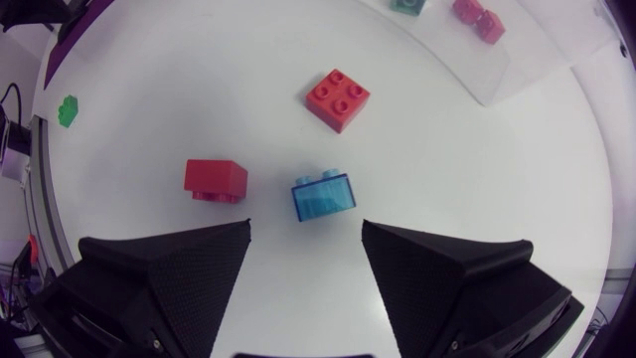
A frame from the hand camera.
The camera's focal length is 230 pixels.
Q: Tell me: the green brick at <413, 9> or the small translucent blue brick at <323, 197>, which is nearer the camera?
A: The nearer one is the small translucent blue brick.
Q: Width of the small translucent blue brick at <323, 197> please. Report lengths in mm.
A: Something like 19 mm.
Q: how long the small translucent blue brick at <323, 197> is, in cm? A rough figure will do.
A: Around 3 cm, longest side.
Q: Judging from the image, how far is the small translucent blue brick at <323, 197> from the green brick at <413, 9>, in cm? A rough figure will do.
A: 21 cm or so.
